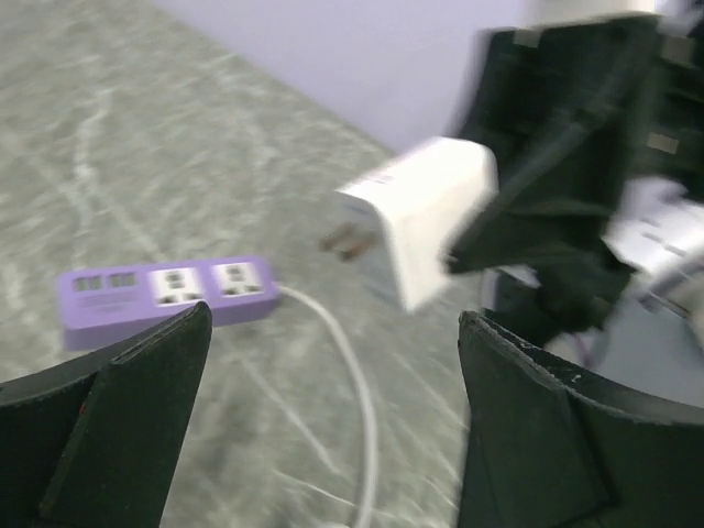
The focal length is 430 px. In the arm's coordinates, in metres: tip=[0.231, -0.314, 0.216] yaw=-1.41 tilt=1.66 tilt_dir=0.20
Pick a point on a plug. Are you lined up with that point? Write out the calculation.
Plug: pixel (402, 211)
Where the gripper would land, going straight down: (221, 493)
Offset right in the picture ≈ 0.012 m
Offset up in the picture ≈ 0.028 m
Picture right, in the arm's axes = (cos(yaw), sin(yaw)) = (cos(-1.41), sin(-1.41)) = (0.160, -0.987)
Picture up, in the arm's axes = (-sin(yaw), cos(yaw)) = (0.987, 0.160)
Move = offset right * picture right + offset up * picture up = 0.012 * (0.160, -0.987) + 0.028 * (0.987, 0.160) = (0.030, -0.007) m
Goal = tip + move = (0.231, -0.314) + (0.030, -0.007) = (0.261, -0.321) m
Distance to move = sqrt(0.030^2 + (-0.007)^2) = 0.031 m
Lined up (within 0.02 m)? 0.031 >= 0.02, so no
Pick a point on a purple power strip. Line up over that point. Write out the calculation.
Purple power strip: pixel (108, 305)
Where the gripper would land, going straight down: (221, 493)
Offset right in the picture ≈ -0.108 m
Offset up in the picture ≈ 0.099 m
Picture right, in the arm's axes = (cos(yaw), sin(yaw)) = (cos(-1.41), sin(-1.41)) = (0.160, -0.987)
Picture up, in the arm's axes = (-sin(yaw), cos(yaw)) = (0.987, 0.160)
Move = offset right * picture right + offset up * picture up = -0.108 * (0.160, -0.987) + 0.099 * (0.987, 0.160) = (0.080, 0.122) m
Goal = tip + move = (0.231, -0.314) + (0.080, 0.122) = (0.311, -0.192) m
Distance to move = sqrt(0.080^2 + 0.122^2) = 0.146 m
Lined up before the move (within 0.02 m)? 0.146 >= 0.02, so no
